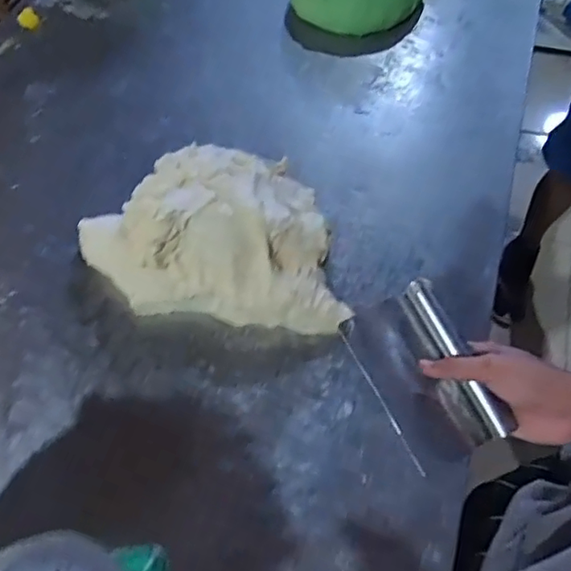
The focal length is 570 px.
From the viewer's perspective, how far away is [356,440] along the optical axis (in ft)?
2.067

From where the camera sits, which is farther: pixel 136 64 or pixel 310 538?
pixel 136 64

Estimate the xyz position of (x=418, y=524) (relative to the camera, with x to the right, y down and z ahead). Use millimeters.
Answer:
(129, 231, 593)

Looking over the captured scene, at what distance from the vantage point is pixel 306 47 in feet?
2.931

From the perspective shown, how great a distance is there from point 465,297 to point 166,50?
22.62 inches

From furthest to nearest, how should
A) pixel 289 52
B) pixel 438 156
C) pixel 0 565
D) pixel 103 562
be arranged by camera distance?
pixel 289 52 → pixel 438 156 → pixel 103 562 → pixel 0 565

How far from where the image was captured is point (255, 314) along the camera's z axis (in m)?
0.662

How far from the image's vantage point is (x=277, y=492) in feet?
1.974

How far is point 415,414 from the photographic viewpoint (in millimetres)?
526

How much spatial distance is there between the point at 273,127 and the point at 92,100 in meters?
0.291

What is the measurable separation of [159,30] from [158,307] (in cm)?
47.6

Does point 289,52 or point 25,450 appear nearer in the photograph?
point 25,450

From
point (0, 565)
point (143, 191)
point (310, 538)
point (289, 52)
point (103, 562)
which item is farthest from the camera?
point (289, 52)

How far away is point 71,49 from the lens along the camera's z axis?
35.70 inches

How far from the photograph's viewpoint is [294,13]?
889 mm

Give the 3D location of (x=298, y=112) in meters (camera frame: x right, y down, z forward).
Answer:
(0.019, -0.258, 0.819)

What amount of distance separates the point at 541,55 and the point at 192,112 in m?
1.673

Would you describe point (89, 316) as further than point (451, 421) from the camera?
Yes

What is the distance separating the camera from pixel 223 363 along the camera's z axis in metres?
0.667

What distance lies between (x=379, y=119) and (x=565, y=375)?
1.529ft

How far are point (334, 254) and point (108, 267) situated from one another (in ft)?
0.930

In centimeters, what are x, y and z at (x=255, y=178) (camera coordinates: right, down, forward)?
(-3.6, -12.8, 65.8)

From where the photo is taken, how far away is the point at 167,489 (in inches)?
23.78
